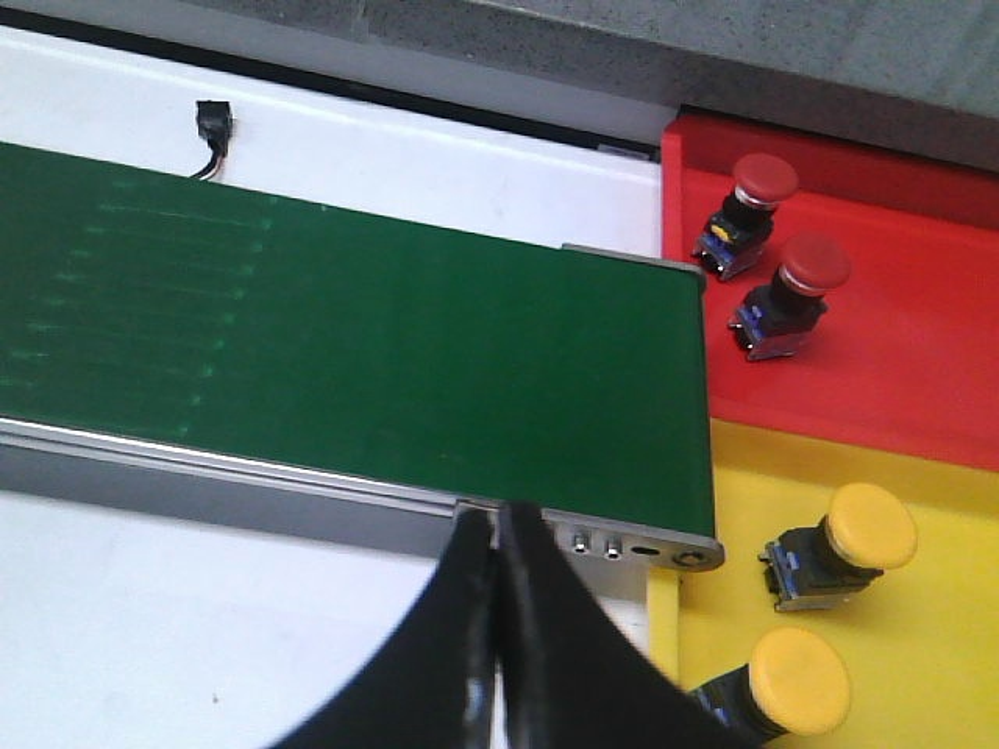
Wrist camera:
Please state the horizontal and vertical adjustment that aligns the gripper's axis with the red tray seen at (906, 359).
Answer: Right 25 cm, down 10 cm
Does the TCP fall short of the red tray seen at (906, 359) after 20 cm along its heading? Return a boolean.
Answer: True
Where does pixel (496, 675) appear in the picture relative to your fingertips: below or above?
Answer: Below
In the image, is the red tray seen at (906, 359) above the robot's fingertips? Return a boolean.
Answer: True
